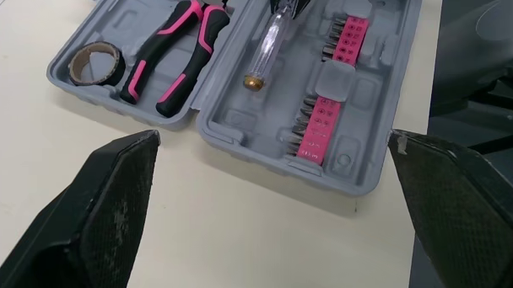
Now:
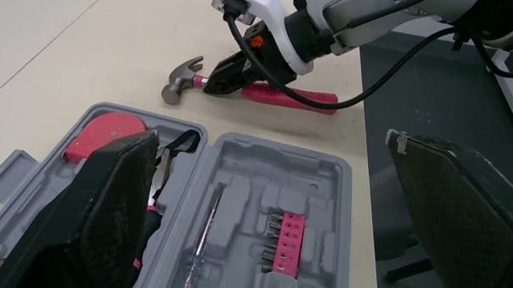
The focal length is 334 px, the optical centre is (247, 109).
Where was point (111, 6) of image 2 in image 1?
out of view
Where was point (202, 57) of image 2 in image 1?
out of view
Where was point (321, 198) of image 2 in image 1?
[388, 10]
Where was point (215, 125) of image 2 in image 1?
out of view
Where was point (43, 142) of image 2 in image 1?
out of view
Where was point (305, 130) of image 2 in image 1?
out of view
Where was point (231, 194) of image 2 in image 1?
hidden
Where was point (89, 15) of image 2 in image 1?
out of view
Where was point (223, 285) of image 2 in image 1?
[284, 71]
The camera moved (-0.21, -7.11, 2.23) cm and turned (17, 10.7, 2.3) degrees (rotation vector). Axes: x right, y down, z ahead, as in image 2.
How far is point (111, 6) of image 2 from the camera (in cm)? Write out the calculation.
Match in image 1: out of view, so can't triangulate
Depth ≈ 48.3 cm
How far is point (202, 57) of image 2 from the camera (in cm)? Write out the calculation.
Match in image 1: out of view, so can't triangulate
Depth ≈ 39.0 cm
